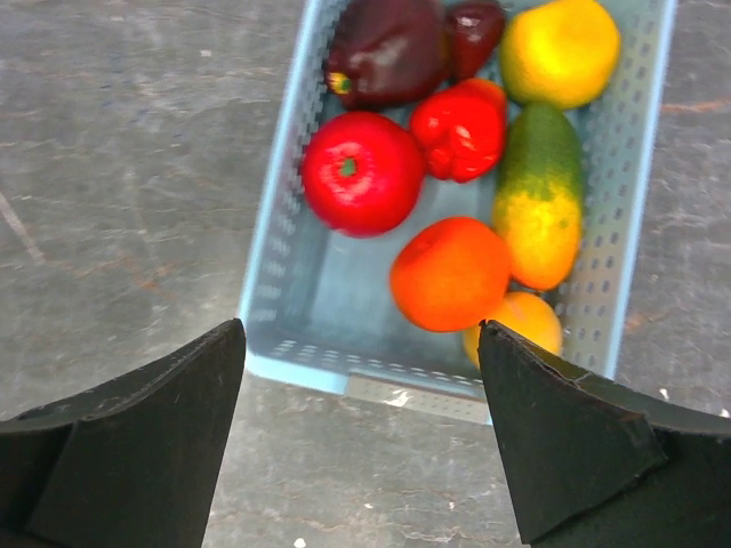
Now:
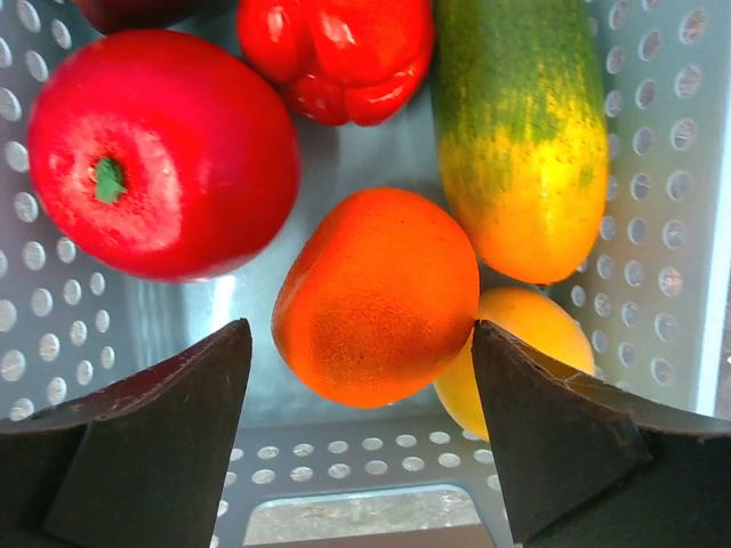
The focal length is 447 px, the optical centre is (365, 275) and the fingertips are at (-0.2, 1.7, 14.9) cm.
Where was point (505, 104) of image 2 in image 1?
[528, 181]
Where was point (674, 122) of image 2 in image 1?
[614, 208]
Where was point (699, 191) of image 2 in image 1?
[622, 239]
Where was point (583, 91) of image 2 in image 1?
[568, 185]
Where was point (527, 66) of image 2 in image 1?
[542, 167]
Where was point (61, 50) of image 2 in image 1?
[316, 113]
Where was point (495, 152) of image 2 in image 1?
[519, 202]
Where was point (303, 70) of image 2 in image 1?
[438, 146]
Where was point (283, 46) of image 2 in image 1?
[433, 133]
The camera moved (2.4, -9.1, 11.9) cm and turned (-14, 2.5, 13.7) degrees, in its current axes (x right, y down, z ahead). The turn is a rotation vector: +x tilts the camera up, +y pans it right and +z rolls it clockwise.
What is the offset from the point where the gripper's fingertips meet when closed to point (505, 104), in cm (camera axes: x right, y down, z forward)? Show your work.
Match in image 1: (528, 181)
Lens distortion: small
With the camera's turn undone = (528, 181) rotated by (14, -2.5, -13.7) degrees = (478, 23)
Disparity in y = 23 - 104 = -81 px
Pixels from centre = 23 - 275 = -252 px
Depth = (focal length × move down - pixels from centre × move ahead) / disparity = (447 × (-9.1) - (-252) × 11.9) / (-81) = (-4067.7 - (-2998.8)) / (-81) = -1068.9 / (-81) = 13.2 cm
Right of the camera = (x - centre x) × depth / focal length = (505 - 365) × 13.2 / 447 = 4.1 cm
Down from the camera = (y - centre y) × depth / focal length = (104 - 275) × 13.2 / 447 = -5.0 cm
From the fingertips = (right, down, depth) - fingertips = (4.1, -5.0, 13.2) - (-0.2, 1.7, 14.9) = (4.3, -6.7, -1.7) cm
Between the fingers? no
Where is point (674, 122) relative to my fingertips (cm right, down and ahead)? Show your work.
Match in image 1: (614, 208)
Lens distortion: small
With the camera's turn undone = (614, 208) rotated by (14, -2.5, -13.7) degrees = (572, 33)
Disparity in x = 572 - 674 = -102 px
Pixels from centre = 572 - 365 = 207 px
Depth = (focal length × move right - pixels from centre × move ahead) / disparity = (447 × 2.4 - 207 × 11.9) / (-102) = (1072.8 - 2463.3) / (-102) = -1390.5 / (-102) = 13.6 cm
Right of the camera = (x - centre x) × depth / focal length = (674 - 365) × 13.6 / 447 = 9.4 cm
Down from the camera = (y - centre y) × depth / focal length = (122 - 275) × 13.6 / 447 = -4.7 cm
From the fingertips = (right, down, depth) - fingertips = (9.4, -4.7, 13.6) - (-0.2, 1.7, 14.9) = (9.6, -6.4, -1.3) cm
Between the fingers? no
